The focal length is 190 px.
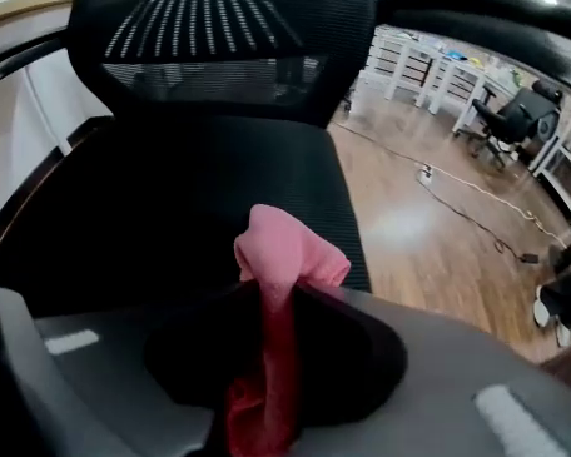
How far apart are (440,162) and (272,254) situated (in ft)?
5.307

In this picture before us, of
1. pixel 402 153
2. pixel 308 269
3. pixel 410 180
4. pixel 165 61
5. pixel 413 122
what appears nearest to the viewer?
pixel 308 269

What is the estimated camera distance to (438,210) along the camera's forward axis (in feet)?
2.801

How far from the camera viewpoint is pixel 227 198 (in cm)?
20.1

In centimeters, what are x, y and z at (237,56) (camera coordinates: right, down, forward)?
(-6.6, -22.9, 18.5)

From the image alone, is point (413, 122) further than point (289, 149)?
Yes

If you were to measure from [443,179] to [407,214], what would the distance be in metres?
0.547

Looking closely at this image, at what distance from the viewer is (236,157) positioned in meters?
0.234

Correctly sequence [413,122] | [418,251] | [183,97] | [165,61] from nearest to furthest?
[165,61] < [183,97] < [418,251] < [413,122]

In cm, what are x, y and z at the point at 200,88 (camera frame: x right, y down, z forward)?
(-13.6, -21.6, 23.0)

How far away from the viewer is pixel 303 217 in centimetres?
19.6

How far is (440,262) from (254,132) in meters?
0.885

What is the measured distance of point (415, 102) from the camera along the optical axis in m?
1.938

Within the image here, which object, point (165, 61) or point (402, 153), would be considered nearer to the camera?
point (165, 61)

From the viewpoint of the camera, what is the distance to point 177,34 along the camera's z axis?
0.153 metres

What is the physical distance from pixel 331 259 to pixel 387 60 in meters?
3.683

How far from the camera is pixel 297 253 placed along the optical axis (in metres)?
0.120

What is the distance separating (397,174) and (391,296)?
2.336 ft

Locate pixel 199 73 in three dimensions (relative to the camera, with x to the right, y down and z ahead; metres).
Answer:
(-0.130, -0.225, 0.205)

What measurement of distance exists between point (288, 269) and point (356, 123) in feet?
5.153

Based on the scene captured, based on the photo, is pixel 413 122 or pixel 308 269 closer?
pixel 308 269

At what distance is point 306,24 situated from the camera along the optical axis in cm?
14.1

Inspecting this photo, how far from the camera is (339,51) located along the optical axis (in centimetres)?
16.0
